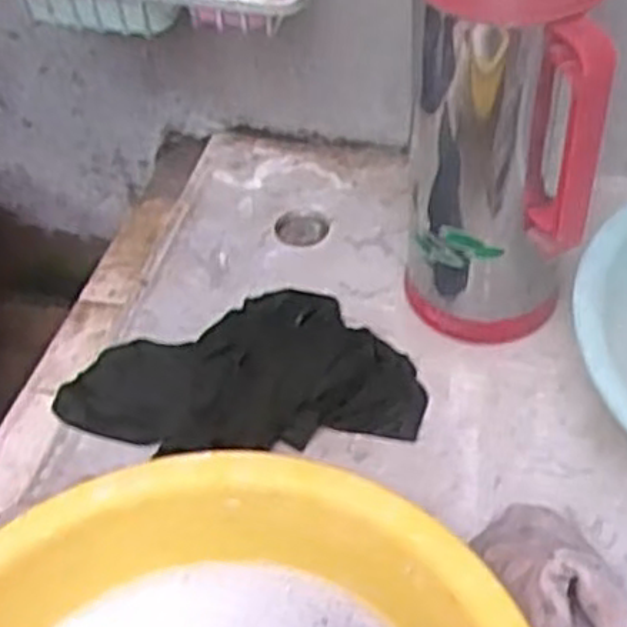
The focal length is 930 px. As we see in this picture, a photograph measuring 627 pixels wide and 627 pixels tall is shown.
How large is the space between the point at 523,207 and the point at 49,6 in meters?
0.402

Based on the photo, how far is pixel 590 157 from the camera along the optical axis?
0.565 m

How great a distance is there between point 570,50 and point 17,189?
2.531 ft

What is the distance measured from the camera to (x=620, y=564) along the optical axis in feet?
2.025

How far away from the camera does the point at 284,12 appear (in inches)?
26.91

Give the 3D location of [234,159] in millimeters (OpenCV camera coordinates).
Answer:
(-77, -152, 917)

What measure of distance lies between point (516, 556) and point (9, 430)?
0.400m

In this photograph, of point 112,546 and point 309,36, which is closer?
point 112,546

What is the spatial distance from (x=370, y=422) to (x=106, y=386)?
0.670ft

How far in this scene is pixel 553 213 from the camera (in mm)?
613

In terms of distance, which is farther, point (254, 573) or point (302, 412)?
point (302, 412)

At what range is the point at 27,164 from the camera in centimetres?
108.5

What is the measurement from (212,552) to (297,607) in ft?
0.197

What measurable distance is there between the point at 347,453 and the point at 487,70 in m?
0.293

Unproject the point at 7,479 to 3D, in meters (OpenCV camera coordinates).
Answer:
(-0.222, 0.120, 0.707)

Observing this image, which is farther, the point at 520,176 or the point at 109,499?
the point at 520,176

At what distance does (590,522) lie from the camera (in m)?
0.633

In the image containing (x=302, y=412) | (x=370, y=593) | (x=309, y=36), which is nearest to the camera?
(x=370, y=593)

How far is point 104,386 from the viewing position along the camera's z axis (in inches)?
28.66

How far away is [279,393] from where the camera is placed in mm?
680

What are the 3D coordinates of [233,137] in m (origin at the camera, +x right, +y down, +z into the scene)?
(-0.080, -0.177, 0.938)

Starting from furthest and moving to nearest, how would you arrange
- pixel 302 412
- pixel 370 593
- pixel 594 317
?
pixel 302 412
pixel 594 317
pixel 370 593

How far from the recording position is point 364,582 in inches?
21.15
